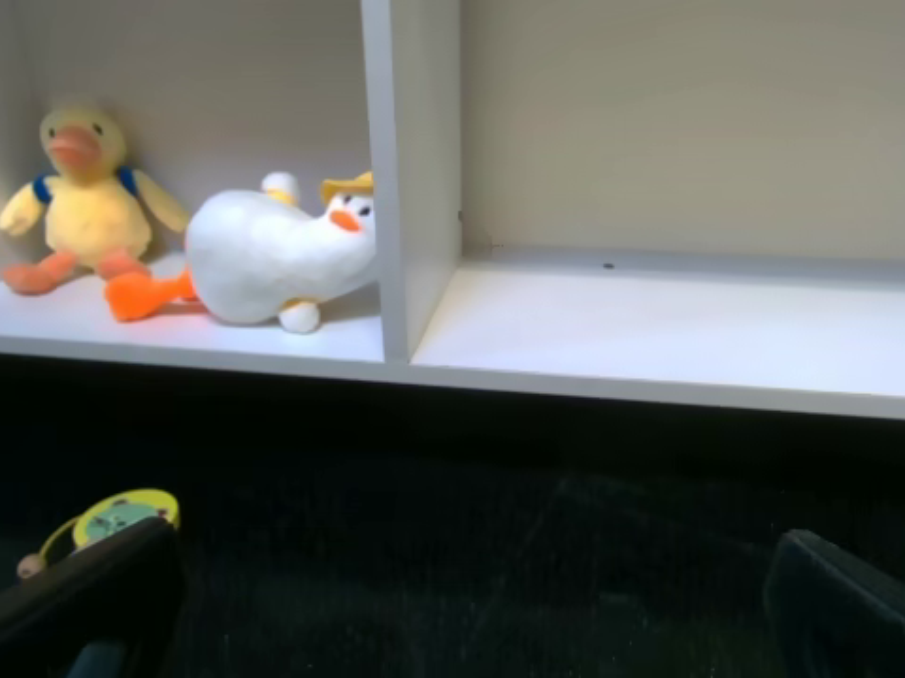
To push the white goose plush seen at column 276, row 260 off the farther of the photo's left and right edges, which side of it do I poke, right or left? Return JSON.
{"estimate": "left"}
If the yellow duck plush seen at column 91, row 196 were moved halfway toward the white goose plush seen at column 276, row 260, would it then be left of the white goose plush seen at column 276, row 260 in the camera's view? Return JSON.
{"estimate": "yes"}
